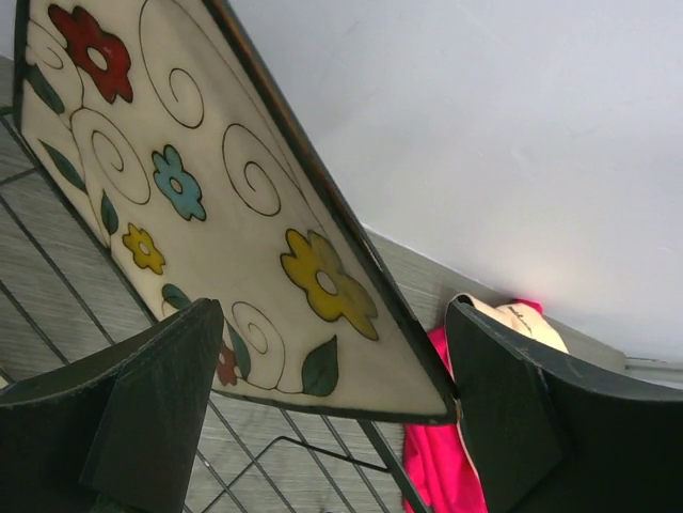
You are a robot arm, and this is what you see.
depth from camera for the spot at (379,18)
18.3 cm.
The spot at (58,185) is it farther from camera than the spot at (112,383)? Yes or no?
Yes.
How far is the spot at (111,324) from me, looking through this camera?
28.4 cm.
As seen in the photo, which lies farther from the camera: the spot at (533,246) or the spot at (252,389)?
The spot at (533,246).
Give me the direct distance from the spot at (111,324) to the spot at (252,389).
11.7 cm.
